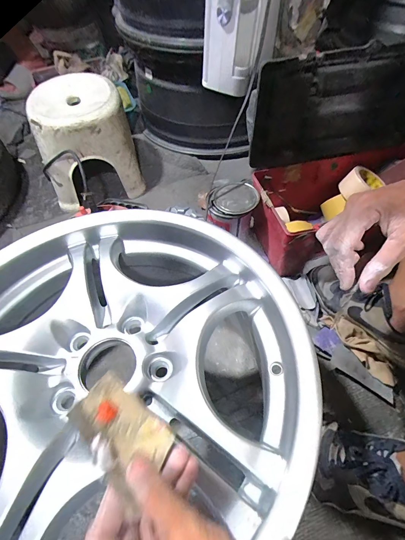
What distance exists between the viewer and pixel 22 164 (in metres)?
0.850

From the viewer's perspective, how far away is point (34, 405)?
12.16 inches

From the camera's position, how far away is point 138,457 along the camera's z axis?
220mm

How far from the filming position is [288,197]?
0.683m

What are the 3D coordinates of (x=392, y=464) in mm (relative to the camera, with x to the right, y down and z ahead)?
(226, 231, 340)

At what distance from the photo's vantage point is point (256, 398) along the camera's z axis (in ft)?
1.656

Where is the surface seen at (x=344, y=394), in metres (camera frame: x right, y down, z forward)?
(0.246, 0.215, 0.494)

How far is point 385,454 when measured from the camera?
0.355 meters

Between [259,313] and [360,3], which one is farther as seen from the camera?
[360,3]

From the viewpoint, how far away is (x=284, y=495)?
244 millimetres

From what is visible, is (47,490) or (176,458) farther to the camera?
(47,490)

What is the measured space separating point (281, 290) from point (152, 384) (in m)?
0.197

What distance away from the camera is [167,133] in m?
0.865

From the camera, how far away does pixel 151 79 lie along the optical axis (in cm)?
78.4

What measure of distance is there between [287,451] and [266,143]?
1.766ft

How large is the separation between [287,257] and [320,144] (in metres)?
0.260

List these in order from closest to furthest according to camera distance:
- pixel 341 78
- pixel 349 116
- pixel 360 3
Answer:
pixel 341 78 < pixel 349 116 < pixel 360 3

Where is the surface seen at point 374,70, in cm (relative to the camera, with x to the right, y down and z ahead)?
(32.8, -37.9, 54.4)

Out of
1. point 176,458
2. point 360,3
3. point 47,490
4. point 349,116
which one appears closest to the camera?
point 176,458

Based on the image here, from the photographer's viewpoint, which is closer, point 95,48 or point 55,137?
point 55,137

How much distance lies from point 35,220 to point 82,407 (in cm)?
67.3

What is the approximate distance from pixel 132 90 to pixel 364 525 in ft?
4.111

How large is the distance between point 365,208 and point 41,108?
0.714 meters
